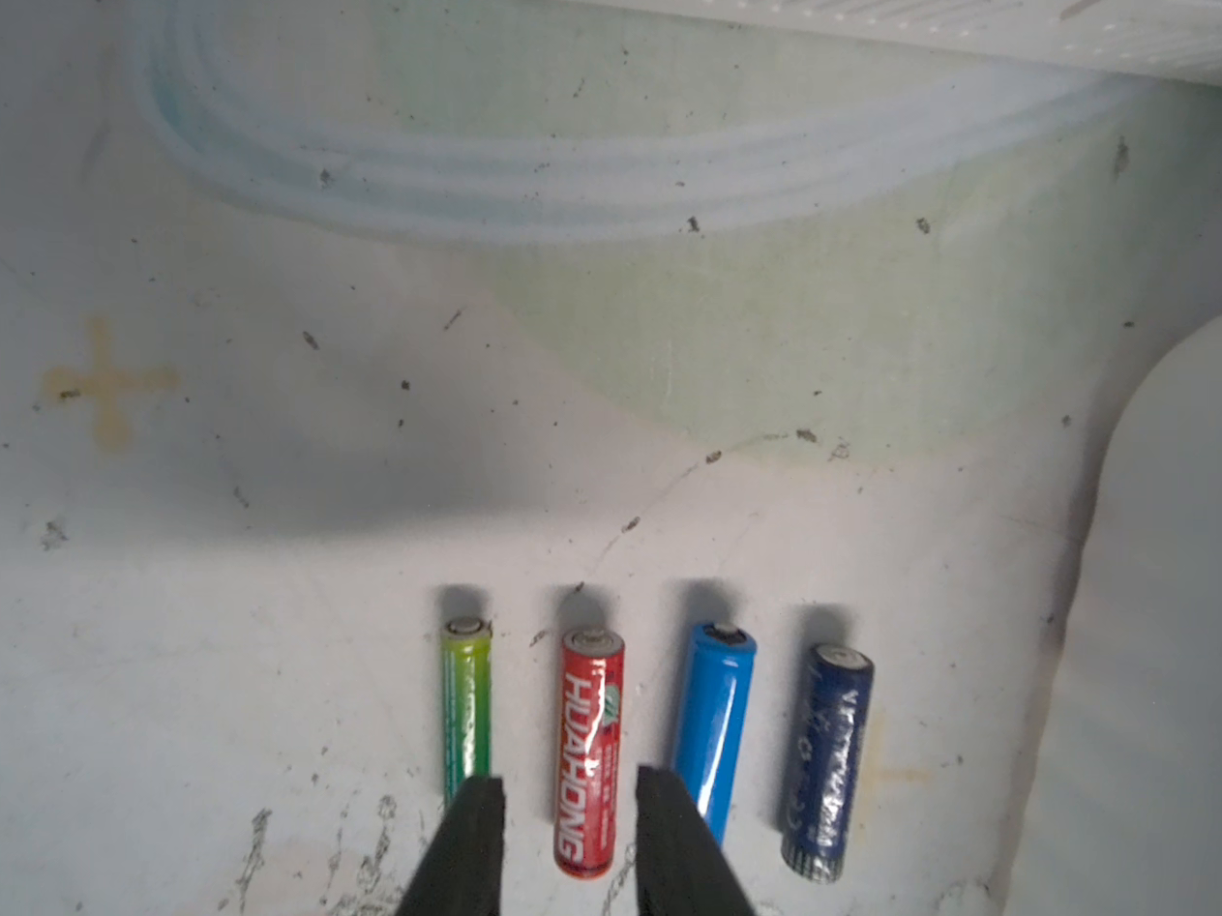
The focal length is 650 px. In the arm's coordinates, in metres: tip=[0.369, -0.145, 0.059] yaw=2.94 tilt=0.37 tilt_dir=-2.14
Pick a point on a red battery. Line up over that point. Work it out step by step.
Red battery: pixel (587, 726)
Spot straight below the gripper: (542, 625)
Offset right in the picture ≈ 0.007 m
Offset up in the picture ≈ -0.015 m
Picture right, in the arm's axes = (cos(yaw), sin(yaw)) = (cos(2.94), sin(2.94)) = (-0.980, 0.200)
Picture up, in the arm's axes = (-sin(yaw), cos(yaw)) = (-0.200, -0.980)
Move = offset right * picture right + offset up * picture up = 0.007 * (-0.980, 0.200) + (-0.015) * (-0.200, -0.980) = (-0.004, 0.016) m
New position = tip + move = (0.369, -0.145) + (-0.004, 0.016) = (0.365, -0.129) m
Length of the move = sqrt((-0.004)^2 + 0.016^2) = 0.016 m
Lined up already (within 0.02 m)? 0.016 < 0.02, so yes
